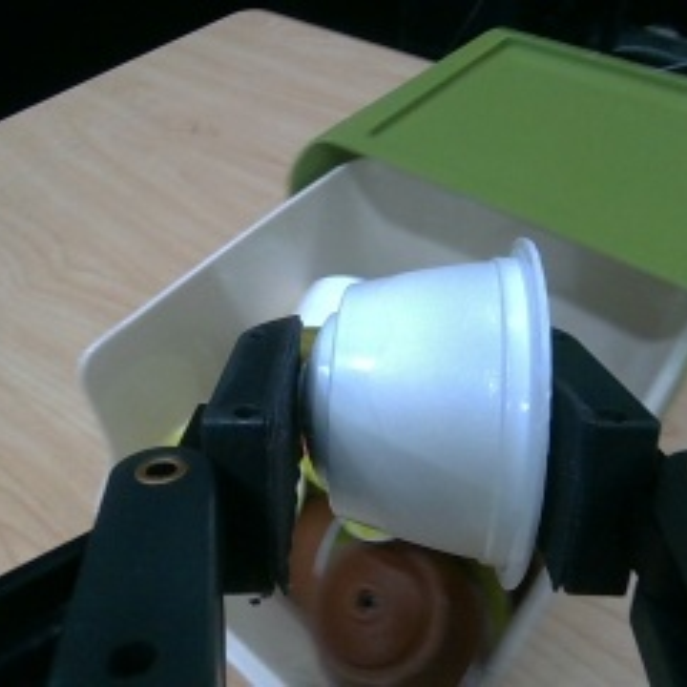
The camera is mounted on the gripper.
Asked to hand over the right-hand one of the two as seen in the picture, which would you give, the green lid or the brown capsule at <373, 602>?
the green lid

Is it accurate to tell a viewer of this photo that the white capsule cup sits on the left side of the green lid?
yes

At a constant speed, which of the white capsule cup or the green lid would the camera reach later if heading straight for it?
the green lid

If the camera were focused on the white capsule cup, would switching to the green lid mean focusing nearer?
no

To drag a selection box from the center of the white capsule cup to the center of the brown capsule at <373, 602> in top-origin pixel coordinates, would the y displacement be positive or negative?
positive

